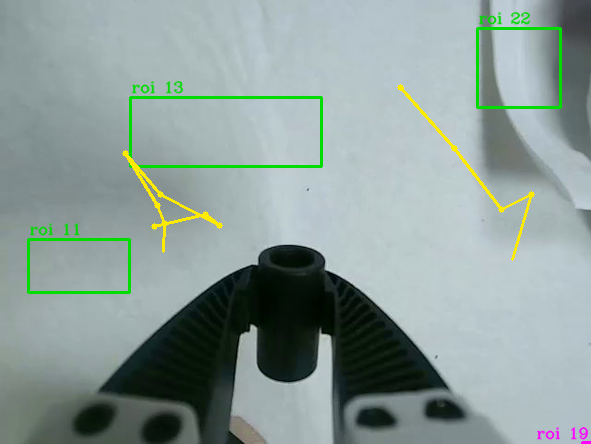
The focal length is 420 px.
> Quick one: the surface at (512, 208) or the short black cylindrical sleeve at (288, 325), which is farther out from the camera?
The surface at (512, 208).
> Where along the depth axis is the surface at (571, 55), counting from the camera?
7.4 inches.
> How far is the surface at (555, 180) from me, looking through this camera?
7.2 inches.
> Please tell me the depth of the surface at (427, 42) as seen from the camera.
7.4 inches.
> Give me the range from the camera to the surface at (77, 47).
7.0 inches.
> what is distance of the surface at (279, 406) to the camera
8.7 inches.
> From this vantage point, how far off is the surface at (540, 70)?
7.4 inches.
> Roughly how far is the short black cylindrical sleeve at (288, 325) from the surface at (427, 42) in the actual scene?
5.5 inches.
